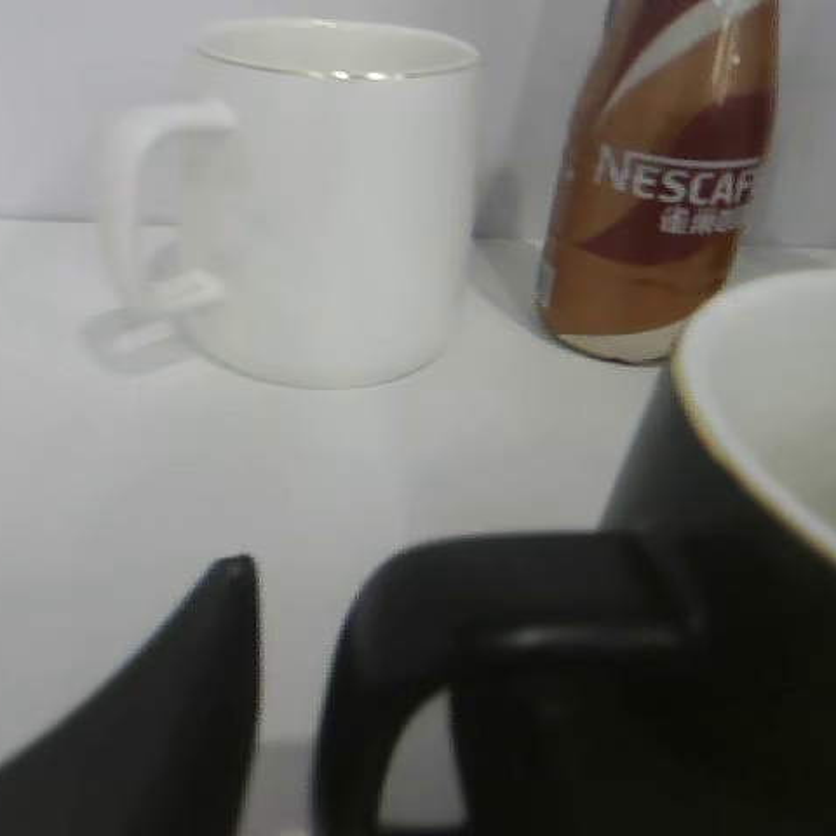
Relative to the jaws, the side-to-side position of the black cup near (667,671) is 3 cm right.
